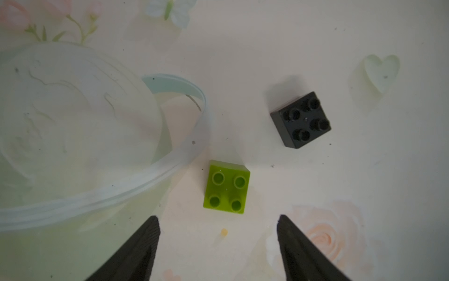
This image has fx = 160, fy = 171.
1. Which horizontal direction in the image must a gripper holding the black brick at (301, 119) go to deliver it to the green brick at (226, 187), left or right?
left
2. Imagine showing someone this image flipped left-to-right; which object would they see farther left, the green brick at (226, 187) or the black brick at (301, 119)?
the black brick
3. If the robot must leave behind whichever item appears nearer the bottom of the photo, which of the green brick at (226, 187) or the black brick at (301, 119) does it take?
the black brick
